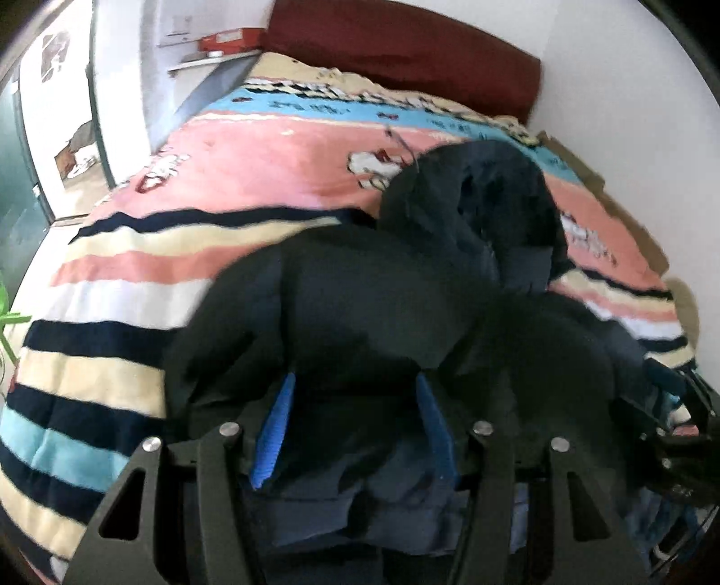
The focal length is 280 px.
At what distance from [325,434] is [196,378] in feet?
0.23

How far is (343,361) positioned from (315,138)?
542 mm

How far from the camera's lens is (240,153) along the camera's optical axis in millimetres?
419

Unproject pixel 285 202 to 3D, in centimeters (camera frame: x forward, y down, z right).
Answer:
(33.0, -12.7, -9.1)

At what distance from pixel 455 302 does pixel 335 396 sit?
0.08 m

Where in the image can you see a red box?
(229,39)

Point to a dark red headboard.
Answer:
(404, 53)

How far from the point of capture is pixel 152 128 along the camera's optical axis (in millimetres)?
681

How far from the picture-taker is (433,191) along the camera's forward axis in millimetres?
266

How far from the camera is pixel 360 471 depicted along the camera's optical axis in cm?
10.8

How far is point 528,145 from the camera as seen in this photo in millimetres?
939

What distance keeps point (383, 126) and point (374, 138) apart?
141 mm

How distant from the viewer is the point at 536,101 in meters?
1.02

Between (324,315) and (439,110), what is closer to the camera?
(324,315)

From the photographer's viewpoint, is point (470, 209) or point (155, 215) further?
point (470, 209)

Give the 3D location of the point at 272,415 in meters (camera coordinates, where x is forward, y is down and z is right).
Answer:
(0.085, 0.038, -0.028)

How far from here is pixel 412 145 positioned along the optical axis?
0.59 meters

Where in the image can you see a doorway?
[67, 149]

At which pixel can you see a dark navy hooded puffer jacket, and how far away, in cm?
(383, 293), 13.9 cm

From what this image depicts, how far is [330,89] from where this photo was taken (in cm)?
86.2

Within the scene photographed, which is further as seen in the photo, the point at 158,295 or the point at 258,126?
the point at 258,126
